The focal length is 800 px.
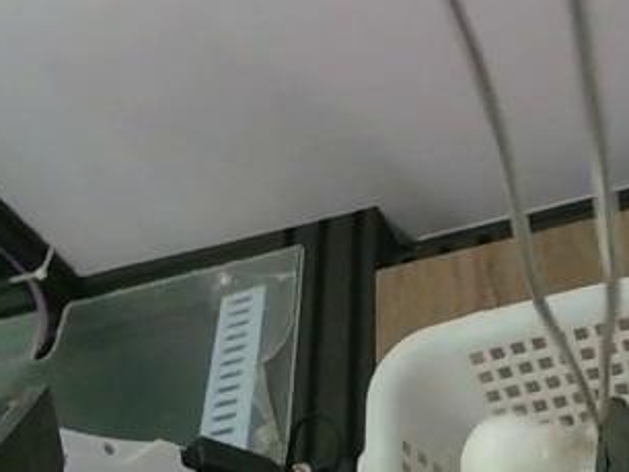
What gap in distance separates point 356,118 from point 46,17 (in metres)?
0.220

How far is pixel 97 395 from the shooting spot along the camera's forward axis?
2.093 feet

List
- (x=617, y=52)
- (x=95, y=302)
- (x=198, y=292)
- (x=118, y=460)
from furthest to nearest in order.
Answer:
(x=95, y=302) → (x=198, y=292) → (x=617, y=52) → (x=118, y=460)

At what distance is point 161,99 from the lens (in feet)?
1.863

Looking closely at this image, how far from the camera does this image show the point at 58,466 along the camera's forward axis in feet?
0.300

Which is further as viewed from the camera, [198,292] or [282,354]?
[198,292]

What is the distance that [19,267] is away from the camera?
0.690 meters

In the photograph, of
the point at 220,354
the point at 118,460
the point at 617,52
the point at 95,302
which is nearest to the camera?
the point at 118,460

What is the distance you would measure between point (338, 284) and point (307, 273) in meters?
0.032

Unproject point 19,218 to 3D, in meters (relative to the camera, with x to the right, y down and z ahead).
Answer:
(-0.245, -0.016, 0.679)

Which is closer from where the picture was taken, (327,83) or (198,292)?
(327,83)

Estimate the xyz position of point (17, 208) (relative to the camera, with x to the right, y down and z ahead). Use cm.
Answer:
(-24.4, -2.4, 67.0)

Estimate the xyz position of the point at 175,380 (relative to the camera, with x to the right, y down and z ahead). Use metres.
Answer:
(-0.103, 0.107, 0.614)

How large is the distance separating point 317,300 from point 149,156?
0.168 meters

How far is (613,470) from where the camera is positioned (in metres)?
0.090

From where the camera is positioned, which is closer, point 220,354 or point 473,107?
point 473,107

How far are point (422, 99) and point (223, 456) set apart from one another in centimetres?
29.2

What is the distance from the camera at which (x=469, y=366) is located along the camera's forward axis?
1.344 ft

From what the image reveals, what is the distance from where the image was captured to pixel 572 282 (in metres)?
0.517

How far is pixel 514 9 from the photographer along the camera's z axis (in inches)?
19.34

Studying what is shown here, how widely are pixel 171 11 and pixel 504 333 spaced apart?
0.290 meters

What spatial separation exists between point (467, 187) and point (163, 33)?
256mm

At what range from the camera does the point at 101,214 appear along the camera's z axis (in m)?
0.670
